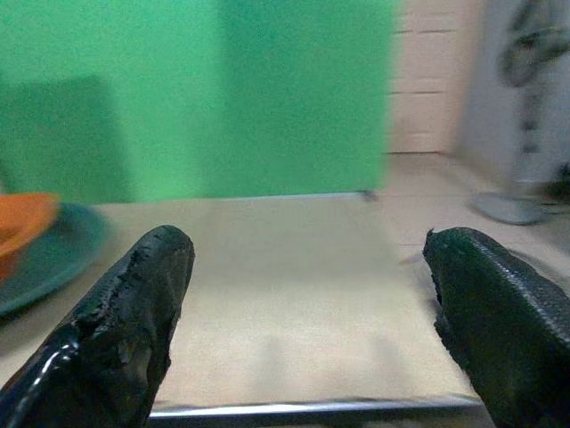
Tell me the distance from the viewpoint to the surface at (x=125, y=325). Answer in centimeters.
6.4 centimeters
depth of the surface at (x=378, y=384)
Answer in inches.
10.0 inches
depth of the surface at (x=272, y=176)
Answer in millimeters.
536 millimeters
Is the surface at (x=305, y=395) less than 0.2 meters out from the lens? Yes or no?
no
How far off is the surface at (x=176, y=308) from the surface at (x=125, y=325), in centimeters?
1.9 centimeters
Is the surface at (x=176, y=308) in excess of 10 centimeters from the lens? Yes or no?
no
